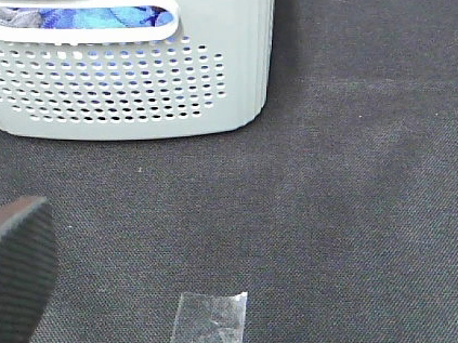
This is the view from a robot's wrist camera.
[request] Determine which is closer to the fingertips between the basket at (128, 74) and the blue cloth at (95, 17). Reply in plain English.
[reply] Out of the basket at (128, 74) and the blue cloth at (95, 17), the TCP is closer to the basket.
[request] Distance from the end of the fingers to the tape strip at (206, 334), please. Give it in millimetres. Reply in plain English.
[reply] Straight-line range from the fingertips to the tape strip at (206, 334): 254mm.
